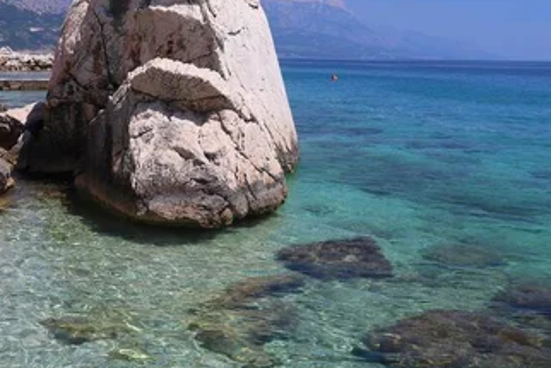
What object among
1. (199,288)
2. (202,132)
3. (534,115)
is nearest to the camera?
(199,288)

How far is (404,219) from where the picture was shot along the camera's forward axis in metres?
16.9

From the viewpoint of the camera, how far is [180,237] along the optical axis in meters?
14.0

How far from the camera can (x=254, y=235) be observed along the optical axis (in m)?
14.7

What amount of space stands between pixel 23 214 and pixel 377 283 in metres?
8.28

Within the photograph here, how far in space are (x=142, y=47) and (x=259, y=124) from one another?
13.1ft

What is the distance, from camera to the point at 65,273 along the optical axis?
456 inches

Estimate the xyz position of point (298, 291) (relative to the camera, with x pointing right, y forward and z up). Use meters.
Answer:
(0.36, 11.43, -1.80)

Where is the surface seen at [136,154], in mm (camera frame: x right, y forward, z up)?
(-3160, 14786, 656)

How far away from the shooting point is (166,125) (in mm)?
15009

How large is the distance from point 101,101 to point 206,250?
7820 millimetres

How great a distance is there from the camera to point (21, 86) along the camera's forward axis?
46085 millimetres

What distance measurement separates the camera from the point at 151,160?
48.0 feet

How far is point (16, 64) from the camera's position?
69.3m

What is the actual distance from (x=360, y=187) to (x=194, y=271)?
31.2 ft

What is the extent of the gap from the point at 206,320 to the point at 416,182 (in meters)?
13.2

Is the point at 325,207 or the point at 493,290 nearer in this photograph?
the point at 493,290

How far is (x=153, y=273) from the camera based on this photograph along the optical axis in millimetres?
11840

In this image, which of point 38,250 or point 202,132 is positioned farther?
point 202,132

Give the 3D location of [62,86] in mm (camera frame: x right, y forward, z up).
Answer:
(-6478, 19491, 2966)

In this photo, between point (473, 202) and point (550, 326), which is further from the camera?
point (473, 202)

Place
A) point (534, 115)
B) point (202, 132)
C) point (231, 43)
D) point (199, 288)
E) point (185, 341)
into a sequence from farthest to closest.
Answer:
point (534, 115) > point (231, 43) > point (202, 132) > point (199, 288) > point (185, 341)

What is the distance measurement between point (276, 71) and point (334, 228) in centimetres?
778
